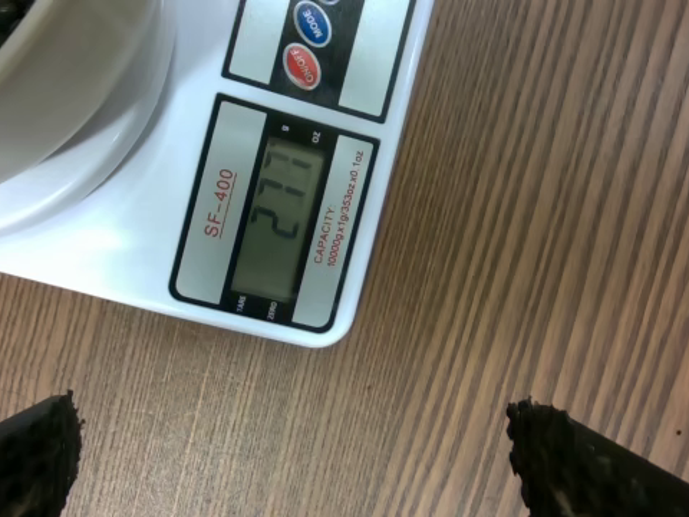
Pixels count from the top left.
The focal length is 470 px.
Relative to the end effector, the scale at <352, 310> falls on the right.
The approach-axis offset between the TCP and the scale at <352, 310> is 64 mm.
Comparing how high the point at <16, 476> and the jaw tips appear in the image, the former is lower.
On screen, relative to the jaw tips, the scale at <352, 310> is higher.
